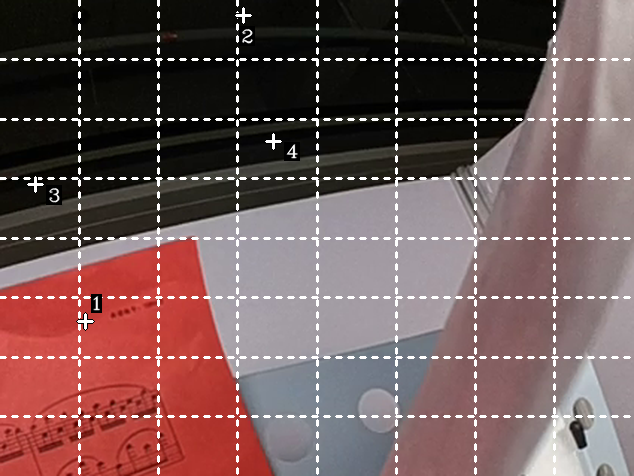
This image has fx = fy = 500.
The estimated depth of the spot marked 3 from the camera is 2.17 meters.
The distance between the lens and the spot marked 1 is 0.16 meters.
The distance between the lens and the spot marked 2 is 2.56 meters.
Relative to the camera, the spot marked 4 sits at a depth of 2.78 meters.
